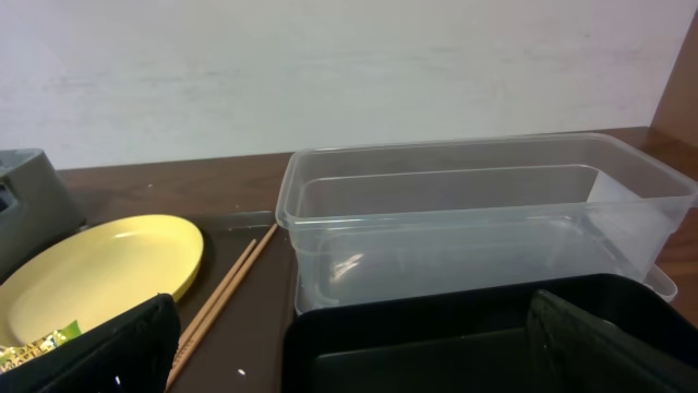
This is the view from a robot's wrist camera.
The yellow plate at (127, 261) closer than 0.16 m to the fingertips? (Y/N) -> N
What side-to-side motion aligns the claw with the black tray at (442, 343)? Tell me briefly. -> Maybe 0.072 m to the right.
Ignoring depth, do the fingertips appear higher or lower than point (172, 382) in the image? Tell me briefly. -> The fingertips are higher in the image.
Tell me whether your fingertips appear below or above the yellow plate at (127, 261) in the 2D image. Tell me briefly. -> The fingertips appear below the yellow plate at (127, 261) in the 2D image.
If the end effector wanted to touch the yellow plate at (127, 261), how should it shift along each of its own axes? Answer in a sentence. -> It's 0.241 m to the left, 0.154 m down and 0.246 m forward in the gripper's frame.
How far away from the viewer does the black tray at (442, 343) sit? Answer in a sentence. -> It's 0.266 m away.
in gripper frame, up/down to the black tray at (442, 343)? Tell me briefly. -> 0.141 m down.
